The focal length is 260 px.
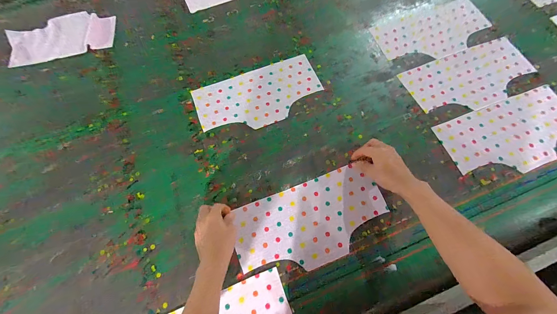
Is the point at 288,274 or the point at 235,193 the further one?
the point at 235,193

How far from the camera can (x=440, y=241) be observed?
42.7cm

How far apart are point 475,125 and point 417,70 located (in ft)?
0.634

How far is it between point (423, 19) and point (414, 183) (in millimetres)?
543

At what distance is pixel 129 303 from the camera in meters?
0.492

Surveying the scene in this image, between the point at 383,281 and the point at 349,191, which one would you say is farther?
the point at 349,191

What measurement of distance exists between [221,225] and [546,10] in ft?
3.377

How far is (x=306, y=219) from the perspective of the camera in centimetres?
54.0

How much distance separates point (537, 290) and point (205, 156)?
0.597 meters

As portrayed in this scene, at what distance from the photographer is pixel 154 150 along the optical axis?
0.610 m

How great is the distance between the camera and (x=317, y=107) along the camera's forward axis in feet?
2.111

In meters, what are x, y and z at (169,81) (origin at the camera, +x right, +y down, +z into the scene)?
(-0.292, -0.202, 0.687)

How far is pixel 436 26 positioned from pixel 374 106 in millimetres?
326

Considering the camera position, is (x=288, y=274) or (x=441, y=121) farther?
(x=441, y=121)

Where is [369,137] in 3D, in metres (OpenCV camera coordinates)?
(0.218, -0.047, 0.609)

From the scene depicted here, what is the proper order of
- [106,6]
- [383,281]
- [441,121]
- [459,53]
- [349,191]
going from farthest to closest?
1. [106,6]
2. [459,53]
3. [441,121]
4. [349,191]
5. [383,281]

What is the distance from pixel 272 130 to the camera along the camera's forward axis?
2.042 feet

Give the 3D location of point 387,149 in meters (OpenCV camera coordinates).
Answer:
(0.224, -0.015, 0.523)

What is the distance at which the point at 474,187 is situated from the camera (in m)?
0.551

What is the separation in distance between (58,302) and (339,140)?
67.7 cm

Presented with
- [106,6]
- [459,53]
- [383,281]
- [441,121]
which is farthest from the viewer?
[106,6]

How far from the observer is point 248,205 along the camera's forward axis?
552mm

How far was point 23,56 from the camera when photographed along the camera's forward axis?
2.472ft
